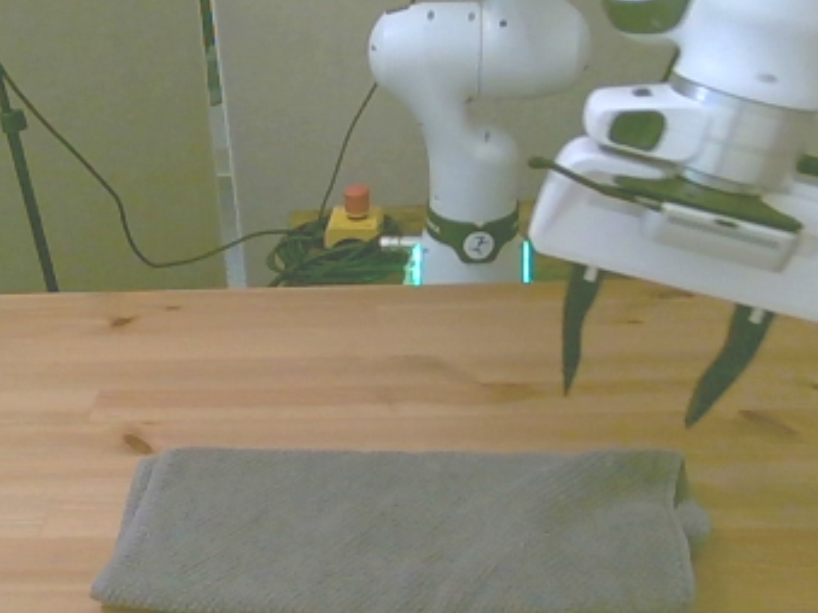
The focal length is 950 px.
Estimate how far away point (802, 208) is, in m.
0.568
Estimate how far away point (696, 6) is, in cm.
54.7
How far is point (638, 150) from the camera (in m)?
0.560
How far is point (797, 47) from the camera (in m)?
0.512
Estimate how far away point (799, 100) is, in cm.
52.5
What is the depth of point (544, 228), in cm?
60.6
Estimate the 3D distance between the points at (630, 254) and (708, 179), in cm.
6.6
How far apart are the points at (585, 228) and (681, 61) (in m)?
0.111
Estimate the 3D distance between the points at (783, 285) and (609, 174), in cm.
12.9
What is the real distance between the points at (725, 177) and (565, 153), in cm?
9.4
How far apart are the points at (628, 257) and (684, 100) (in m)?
0.102
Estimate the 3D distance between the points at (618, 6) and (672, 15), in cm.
4.2
